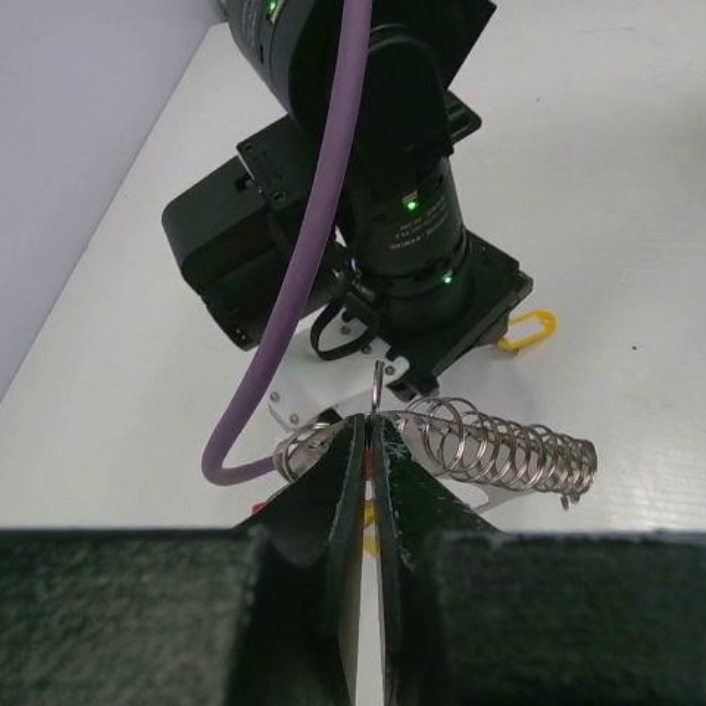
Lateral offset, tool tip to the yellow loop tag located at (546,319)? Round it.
right 13 centimetres
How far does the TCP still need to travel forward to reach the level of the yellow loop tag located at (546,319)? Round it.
22 centimetres
